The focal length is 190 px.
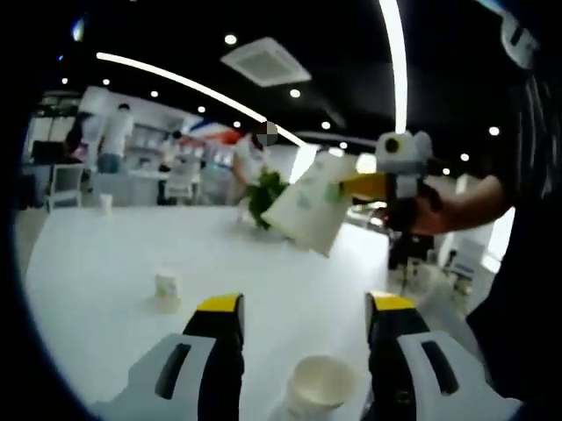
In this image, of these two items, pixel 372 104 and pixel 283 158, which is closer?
pixel 372 104

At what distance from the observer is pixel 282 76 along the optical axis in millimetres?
2059

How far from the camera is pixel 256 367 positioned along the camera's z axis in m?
0.219

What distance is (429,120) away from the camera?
252.1 centimetres

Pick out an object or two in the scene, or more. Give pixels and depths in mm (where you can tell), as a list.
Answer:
- broad white tabletop (106, 255)
- ceiling air-conditioning vent (266, 61): 1717 mm

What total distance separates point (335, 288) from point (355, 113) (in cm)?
386.6

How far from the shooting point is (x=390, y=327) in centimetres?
7.0

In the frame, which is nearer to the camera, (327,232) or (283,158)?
(327,232)

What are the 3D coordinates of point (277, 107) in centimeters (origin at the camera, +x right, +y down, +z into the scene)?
(-56.5, -257.2, 387.2)

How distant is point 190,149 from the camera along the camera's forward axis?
13.382ft

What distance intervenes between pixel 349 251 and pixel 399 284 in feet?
6.012

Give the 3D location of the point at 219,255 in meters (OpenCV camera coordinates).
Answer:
(-0.272, 0.132, 0.571)

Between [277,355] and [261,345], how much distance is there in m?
0.037

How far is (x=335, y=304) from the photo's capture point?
0.467m

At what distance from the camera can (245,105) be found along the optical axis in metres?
3.944

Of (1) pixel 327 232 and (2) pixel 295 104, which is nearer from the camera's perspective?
(1) pixel 327 232

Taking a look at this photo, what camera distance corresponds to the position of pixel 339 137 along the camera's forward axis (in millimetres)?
4735

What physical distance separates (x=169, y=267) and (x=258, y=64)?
8.288ft
